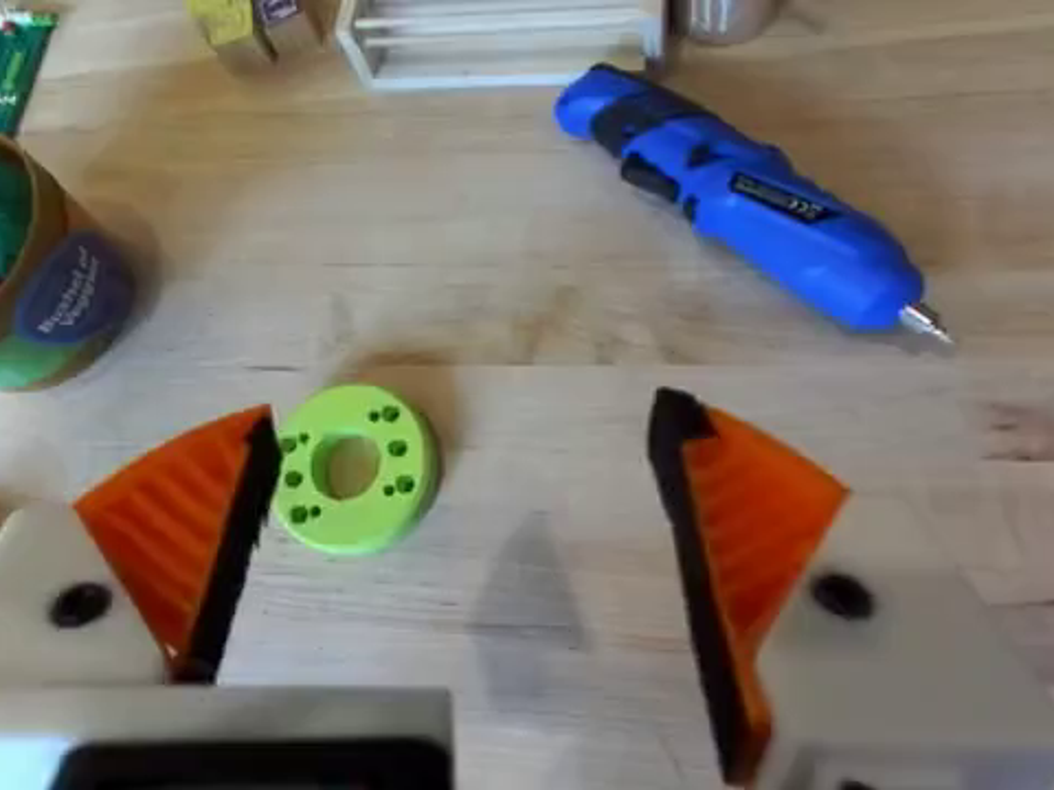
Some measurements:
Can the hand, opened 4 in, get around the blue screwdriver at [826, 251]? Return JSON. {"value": true}
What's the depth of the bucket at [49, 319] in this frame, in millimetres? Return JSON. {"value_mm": 450}
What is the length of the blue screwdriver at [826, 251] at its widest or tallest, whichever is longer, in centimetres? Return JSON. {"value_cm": 22.3}
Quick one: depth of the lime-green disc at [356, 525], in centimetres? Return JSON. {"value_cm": 40.7}
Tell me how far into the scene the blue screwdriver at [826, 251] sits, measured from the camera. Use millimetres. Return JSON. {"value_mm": 372}
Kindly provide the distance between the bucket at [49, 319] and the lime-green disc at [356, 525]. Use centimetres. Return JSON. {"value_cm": 21.1}
